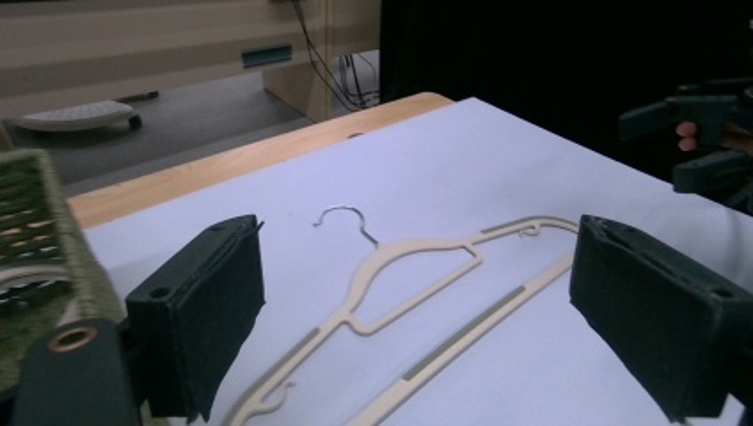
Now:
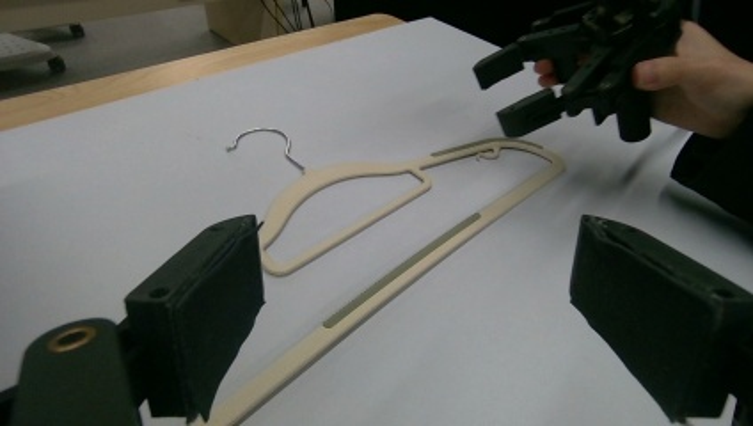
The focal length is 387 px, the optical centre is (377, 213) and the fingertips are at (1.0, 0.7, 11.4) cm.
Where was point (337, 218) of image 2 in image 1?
[407, 287]
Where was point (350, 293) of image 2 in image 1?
[422, 352]
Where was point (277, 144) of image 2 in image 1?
[355, 221]
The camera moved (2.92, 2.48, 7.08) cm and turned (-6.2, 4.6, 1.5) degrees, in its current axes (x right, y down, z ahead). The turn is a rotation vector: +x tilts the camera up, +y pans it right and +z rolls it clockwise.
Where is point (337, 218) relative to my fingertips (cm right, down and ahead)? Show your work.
Same point in image 1: (407, 287)
Lens distortion: small
Without the rotation = (407, 287) rotated by (6.2, -4.6, -1.5) degrees = (377, 244)
Parallax in x = 377 - 337 = 40 px
Pixels from centre = 377 - 377 = 0 px
Depth = (focal length × move right - pixels from centre × move ahead) / parallax = (387 × 2.92 - 0 × 7.08) / 40 = (1130.04 - 0) / 40 = 1130.04 / 40 = 28.3 cm
Right of the camera = (x - centre x) × depth / focal length = (337 - 377) × 28.3 / 387 = -2.9 cm
Down from the camera = (y - centre y) × depth / focal length = (218 - 213) × 28.3 / 387 = 0.4 cm
Offset = (right, down, depth) - fingertips = (-2.9, 0.4, 28.3) - (1.0, 0.7, 11.4) = (-3.9, -0.3, 16.9) cm
Between the fingers? no
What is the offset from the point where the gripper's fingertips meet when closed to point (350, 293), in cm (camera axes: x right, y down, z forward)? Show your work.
Same point in image 1: (422, 352)
Lens distortion: small
Without the rotation = (422, 352) rotated by (6.2, -4.6, -1.5) degrees = (393, 305)
Parallax in x = 393 - 350 = 43 px
Pixels from centre = 393 - 377 = 16 px
Depth = (focal length × move right - pixels from centre × move ahead) / parallax = (387 × 2.92 - 16 × 7.08) / 43 = (1130.04 - 113.28) / 43 = 1016.76 / 43 = 23.6 cm
Right of the camera = (x - centre x) × depth / focal length = (350 - 377) × 23.6 / 387 = -1.6 cm
Down from the camera = (y - centre y) × depth / focal length = (293 - 213) × 23.6 / 387 = 4.9 cm
Offset = (right, down, depth) - fingertips = (-1.6, 4.9, 23.6) - (1.0, 0.7, 11.4) = (-2.6, 4.2, 12.2) cm
Between the fingers? no
